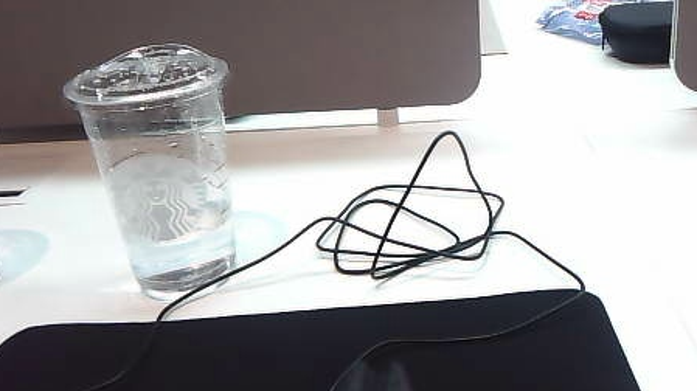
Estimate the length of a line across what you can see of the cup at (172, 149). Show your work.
Actual size ≈ 15.9 cm
Endpoints: (134, 50), (220, 273)
Size in the image = √((220 - 134)² + (273 - 50)²) = 239 px
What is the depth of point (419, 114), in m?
0.79
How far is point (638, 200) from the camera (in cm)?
56.7
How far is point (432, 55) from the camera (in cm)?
72.7
